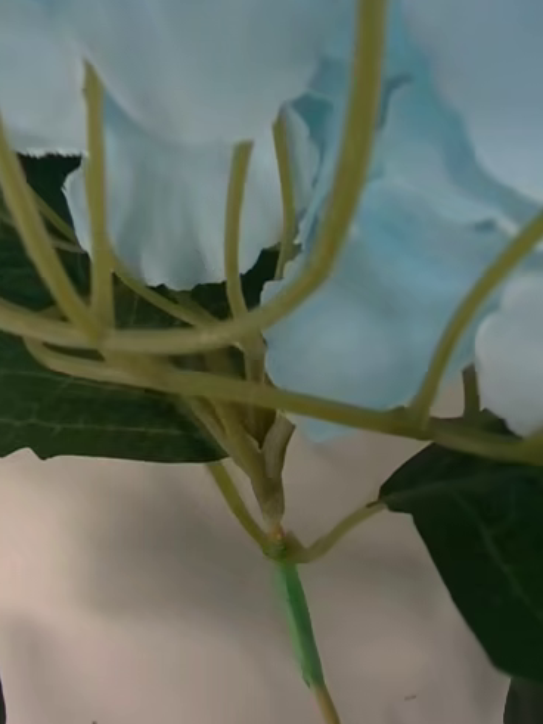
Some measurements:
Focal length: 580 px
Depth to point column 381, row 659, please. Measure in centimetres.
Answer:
roughly 12.4 centimetres
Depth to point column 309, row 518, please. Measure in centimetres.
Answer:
roughly 11.7 centimetres
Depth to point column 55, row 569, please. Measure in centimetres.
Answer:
roughly 12.1 centimetres
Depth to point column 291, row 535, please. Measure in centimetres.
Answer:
roughly 11.8 centimetres
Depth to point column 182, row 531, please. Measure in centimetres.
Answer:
roughly 11.8 centimetres
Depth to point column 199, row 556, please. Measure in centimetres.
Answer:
roughly 12.0 centimetres
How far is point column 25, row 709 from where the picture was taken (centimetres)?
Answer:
roughly 13.0 centimetres
